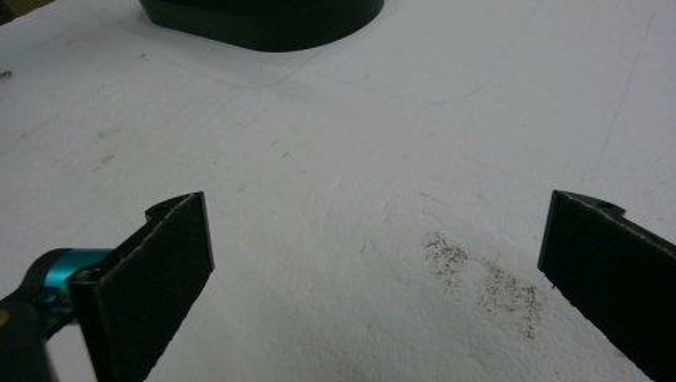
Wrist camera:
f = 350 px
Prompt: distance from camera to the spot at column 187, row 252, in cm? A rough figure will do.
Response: Estimated at 8 cm.

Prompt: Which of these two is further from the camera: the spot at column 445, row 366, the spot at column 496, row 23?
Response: The spot at column 496, row 23 sits farther back.

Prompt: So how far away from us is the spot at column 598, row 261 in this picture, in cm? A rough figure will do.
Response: It's roughly 7 cm from the lens.

